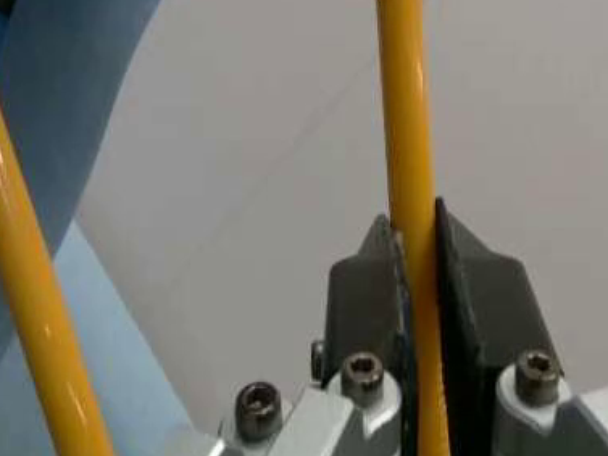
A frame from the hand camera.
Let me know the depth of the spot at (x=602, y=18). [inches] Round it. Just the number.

23

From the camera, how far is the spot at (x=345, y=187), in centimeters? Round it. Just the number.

62

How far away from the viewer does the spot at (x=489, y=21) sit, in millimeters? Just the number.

608

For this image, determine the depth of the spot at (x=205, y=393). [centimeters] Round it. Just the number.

64

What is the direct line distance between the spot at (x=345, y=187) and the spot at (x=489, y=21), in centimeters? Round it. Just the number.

23

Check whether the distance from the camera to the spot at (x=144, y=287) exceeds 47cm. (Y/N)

Y

